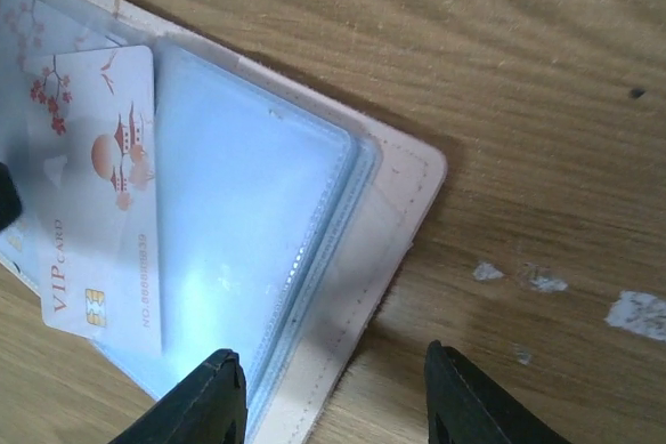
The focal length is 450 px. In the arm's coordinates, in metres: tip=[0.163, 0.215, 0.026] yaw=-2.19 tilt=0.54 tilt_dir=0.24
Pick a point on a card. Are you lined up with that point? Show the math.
Card: at (89, 112)
Going straight down, the gripper lands at: (362, 345)
Gap right in the picture ≈ -0.080 m
Gap up in the picture ≈ 0.060 m
Picture right, in the arm's axes = (cos(yaw), sin(yaw)) = (cos(-2.19), sin(-2.19)) = (-0.580, -0.814)
Picture up, in the arm's axes = (-sin(yaw), cos(yaw)) = (0.814, -0.580)
Move = gap right × picture right + gap up × picture up = -0.080 × (-0.580, -0.814) + 0.060 × (0.814, -0.580) = (0.095, 0.030) m
New position = tip + move = (0.163, 0.215) + (0.095, 0.030) = (0.258, 0.245) m
Length of the move = √(0.095² + 0.030²) = 0.100 m
Lined up (within 0.02 m)? 0.100 ≥ 0.02, so no
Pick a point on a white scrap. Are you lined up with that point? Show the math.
White scrap: at (642, 314)
Going straight down, the gripper lands at: (362, 345)
Gap right in the picture ≈ 0.058 m
Gap up in the picture ≈ 0.015 m
Picture right, in the arm's axes = (cos(yaw), sin(yaw)) = (cos(-2.19), sin(-2.19)) = (-0.580, -0.814)
Picture up, in the arm's axes = (-sin(yaw), cos(yaw)) = (0.814, -0.580)
Move = gap right × picture right + gap up × picture up = 0.058 × (-0.580, -0.814) + 0.015 × (0.814, -0.580) = (-0.021, -0.056) m
New position = tip + move = (0.163, 0.215) + (-0.021, -0.056) = (0.142, 0.159) m
Length of the move = √((-0.021)² + (-0.056)²) = 0.060 m
Lined up (within 0.02 m)? 0.060 ≥ 0.02, so no
